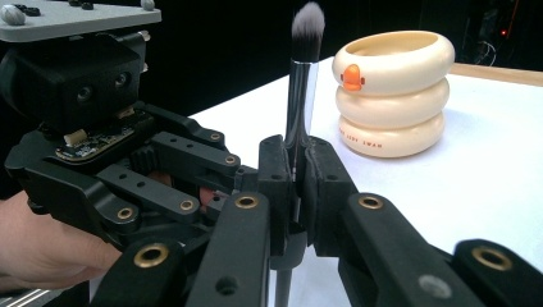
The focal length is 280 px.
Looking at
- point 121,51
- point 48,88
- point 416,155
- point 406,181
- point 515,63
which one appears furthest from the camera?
point 515,63

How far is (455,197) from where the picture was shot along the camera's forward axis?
0.214 meters

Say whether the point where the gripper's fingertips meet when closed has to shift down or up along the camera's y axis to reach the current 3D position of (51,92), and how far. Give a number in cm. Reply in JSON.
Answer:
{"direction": "up", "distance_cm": 3.0}

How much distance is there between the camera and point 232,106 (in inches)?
18.01

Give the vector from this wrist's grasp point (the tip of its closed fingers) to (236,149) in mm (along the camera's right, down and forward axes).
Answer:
(-51, -12, 230)

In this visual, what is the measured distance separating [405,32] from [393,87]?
8.6cm

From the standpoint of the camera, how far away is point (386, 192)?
0.234 m

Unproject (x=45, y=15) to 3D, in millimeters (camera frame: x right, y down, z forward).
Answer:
(-85, -52, 105)

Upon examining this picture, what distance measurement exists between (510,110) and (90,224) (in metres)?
0.385

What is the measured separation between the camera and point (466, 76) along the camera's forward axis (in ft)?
1.262

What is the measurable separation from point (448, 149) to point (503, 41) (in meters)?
1.825

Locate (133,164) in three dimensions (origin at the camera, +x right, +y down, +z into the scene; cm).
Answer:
(-6.9, 0.6, 14.0)

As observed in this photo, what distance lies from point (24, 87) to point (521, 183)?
1.023 ft

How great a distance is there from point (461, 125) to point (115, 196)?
1.053 ft

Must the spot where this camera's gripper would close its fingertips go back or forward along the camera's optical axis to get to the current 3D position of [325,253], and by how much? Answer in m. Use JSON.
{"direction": "back", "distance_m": 0.027}

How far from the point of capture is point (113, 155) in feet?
0.420

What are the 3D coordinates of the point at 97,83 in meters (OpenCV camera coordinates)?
(-0.074, -0.030, 0.118)

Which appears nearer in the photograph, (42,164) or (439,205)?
(42,164)

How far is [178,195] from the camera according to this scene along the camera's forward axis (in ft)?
0.366

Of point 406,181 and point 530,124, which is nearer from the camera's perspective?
point 406,181

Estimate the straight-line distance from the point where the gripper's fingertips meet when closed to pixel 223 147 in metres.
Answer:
0.056

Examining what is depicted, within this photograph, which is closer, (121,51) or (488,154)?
(121,51)

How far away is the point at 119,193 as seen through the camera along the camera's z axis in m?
0.115

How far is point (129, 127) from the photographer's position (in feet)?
0.451

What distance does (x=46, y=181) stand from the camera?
4.30 inches

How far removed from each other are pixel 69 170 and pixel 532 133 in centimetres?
35.8

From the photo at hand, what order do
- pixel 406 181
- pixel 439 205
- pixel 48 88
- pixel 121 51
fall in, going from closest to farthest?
1. pixel 48 88
2. pixel 121 51
3. pixel 439 205
4. pixel 406 181
